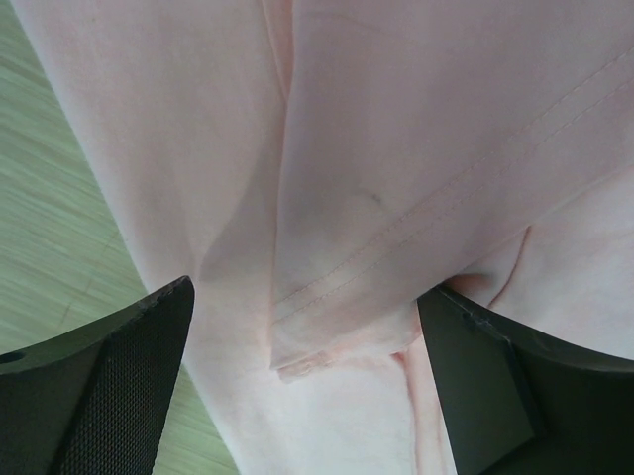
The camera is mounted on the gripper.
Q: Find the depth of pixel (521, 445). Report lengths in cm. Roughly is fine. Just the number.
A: 8
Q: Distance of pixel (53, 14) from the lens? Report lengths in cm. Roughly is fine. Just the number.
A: 12
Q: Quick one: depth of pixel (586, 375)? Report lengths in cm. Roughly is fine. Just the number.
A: 6
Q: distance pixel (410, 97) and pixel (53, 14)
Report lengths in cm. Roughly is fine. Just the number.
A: 11
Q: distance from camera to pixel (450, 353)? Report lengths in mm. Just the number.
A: 118
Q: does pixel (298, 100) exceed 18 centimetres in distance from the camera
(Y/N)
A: N.
